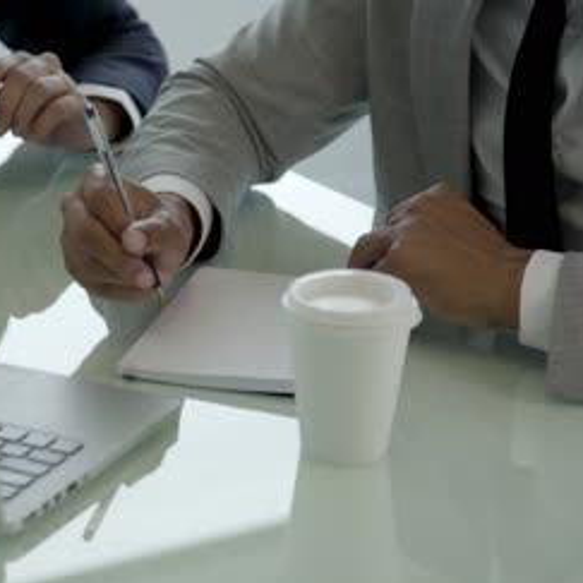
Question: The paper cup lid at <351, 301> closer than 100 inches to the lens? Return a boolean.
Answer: true

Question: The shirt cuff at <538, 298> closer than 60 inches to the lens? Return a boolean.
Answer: false

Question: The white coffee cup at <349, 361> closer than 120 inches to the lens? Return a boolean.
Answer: true

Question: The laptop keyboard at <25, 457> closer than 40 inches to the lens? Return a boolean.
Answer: false

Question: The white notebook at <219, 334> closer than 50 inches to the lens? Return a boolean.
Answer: false

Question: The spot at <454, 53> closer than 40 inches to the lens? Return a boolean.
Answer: false

